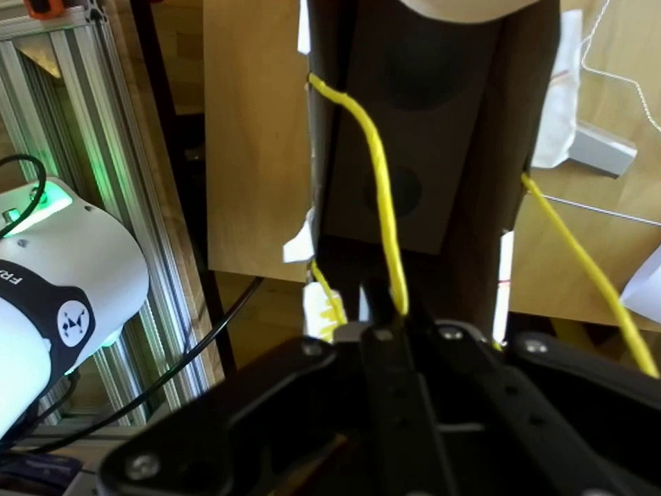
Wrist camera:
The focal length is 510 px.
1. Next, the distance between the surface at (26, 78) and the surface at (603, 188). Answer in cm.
55.6 centimeters.
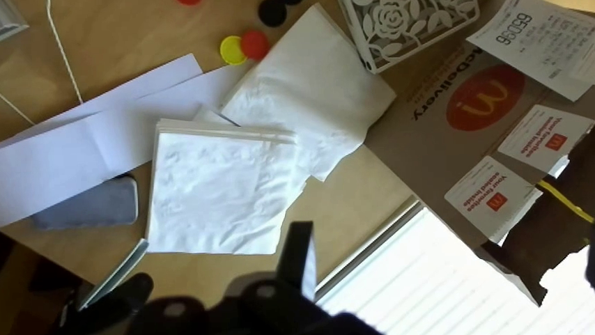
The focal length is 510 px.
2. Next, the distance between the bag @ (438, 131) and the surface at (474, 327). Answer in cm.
29.4 centimeters.
